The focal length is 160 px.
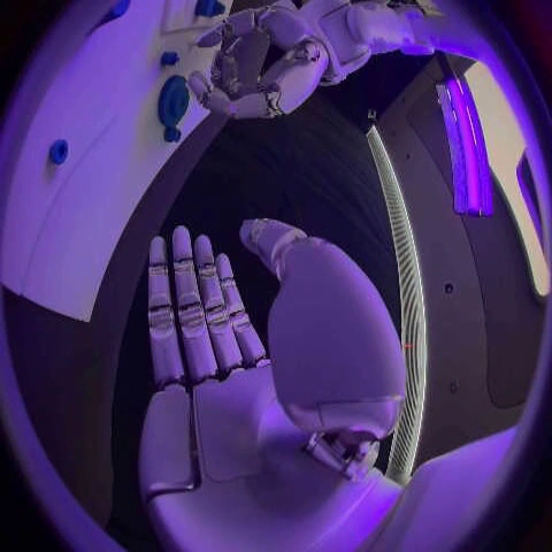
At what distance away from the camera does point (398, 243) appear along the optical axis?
1672 millimetres

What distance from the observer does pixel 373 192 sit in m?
1.626

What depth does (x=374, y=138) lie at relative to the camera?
1890 mm

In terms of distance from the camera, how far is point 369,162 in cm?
180.9

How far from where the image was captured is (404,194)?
1539 mm

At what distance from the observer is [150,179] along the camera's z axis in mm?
171

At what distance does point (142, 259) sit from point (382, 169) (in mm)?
2856

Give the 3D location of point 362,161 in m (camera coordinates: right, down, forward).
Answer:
(1.231, -1.248, 1.676)

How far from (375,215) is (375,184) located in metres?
0.540

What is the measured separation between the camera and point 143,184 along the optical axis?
0.518 ft

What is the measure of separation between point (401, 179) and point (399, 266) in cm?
97.6

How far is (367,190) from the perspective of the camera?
1.549 m

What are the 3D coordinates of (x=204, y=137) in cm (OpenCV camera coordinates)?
(-16.7, -27.2, 30.0)

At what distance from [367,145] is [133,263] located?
307.5 cm

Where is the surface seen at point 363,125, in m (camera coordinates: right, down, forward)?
(1.596, -2.095, 1.925)

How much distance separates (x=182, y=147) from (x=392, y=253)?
2.208 metres

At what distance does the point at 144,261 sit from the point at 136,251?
4.4cm

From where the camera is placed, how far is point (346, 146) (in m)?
1.539
